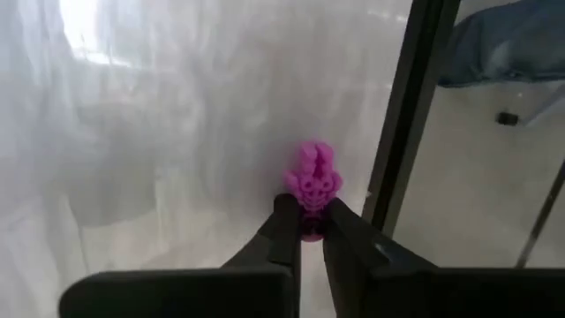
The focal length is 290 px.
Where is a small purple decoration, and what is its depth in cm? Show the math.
Position in the image: (311, 184)
Endpoints: (294, 196), (342, 182)
Size in pixels = √((342 - 294)² + (196 - 182)²) = 50 px
Actual size ≈ 1.8 cm
Distance from the camera = focal length · actual size / size in pixels = 290 · 1.8 / 50 = 10.4 cm
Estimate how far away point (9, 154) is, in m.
0.08
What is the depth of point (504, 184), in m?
1.34
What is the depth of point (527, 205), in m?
1.46
